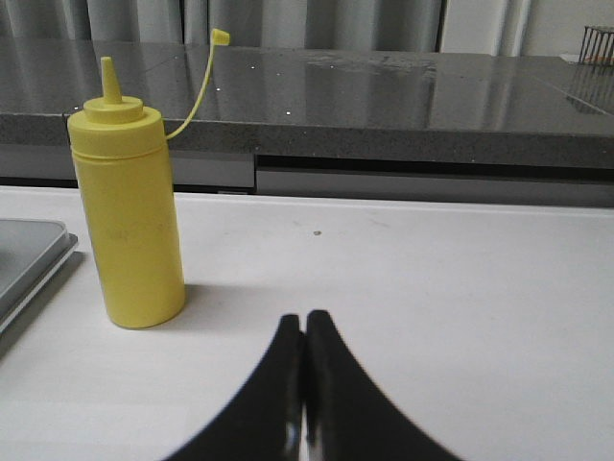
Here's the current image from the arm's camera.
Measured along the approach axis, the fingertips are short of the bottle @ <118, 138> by 20.3 cm.
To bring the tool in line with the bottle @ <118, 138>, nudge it left.
